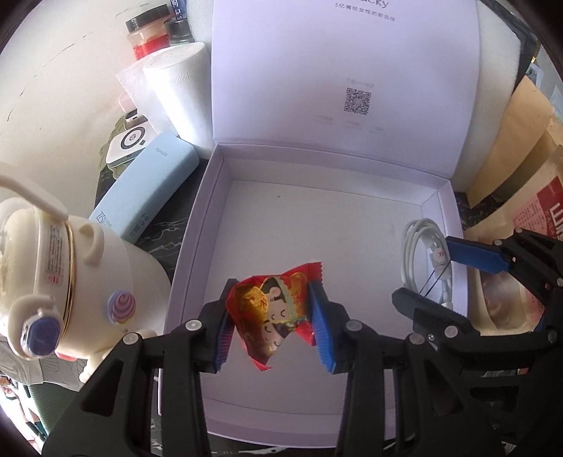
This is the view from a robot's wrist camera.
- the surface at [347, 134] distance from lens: 0.146 m.
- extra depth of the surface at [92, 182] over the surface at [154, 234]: 0.038 m.
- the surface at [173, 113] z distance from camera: 0.168 m.
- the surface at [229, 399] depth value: 0.136 m.
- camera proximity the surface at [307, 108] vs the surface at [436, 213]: The surface at [307, 108].
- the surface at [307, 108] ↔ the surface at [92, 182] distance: 0.315 m.
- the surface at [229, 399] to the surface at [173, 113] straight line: 0.261 m.
